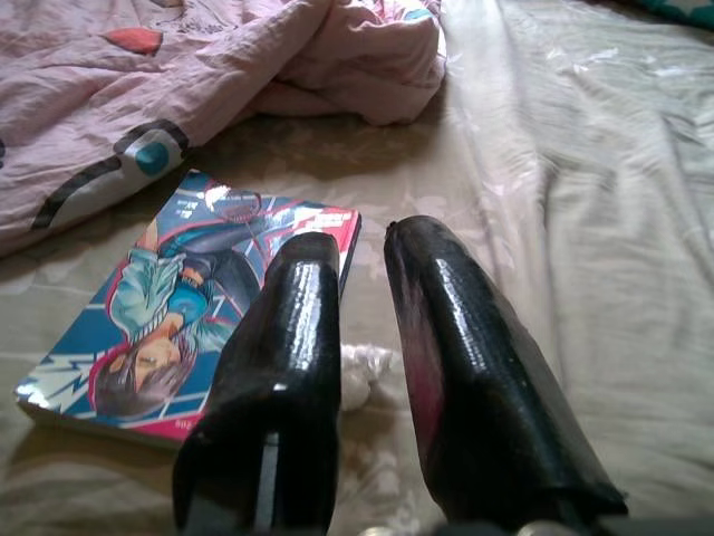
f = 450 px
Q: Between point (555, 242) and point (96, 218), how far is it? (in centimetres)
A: It comes to 37.4 centimetres.
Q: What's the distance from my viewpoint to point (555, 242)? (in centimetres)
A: It's 36.7 centimetres away.
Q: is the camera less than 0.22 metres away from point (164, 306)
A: No
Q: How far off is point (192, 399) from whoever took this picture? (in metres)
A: I'd estimate 0.242 metres.
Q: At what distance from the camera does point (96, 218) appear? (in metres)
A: It's 0.359 metres away.
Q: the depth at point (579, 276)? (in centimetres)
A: That's 34.3 centimetres.
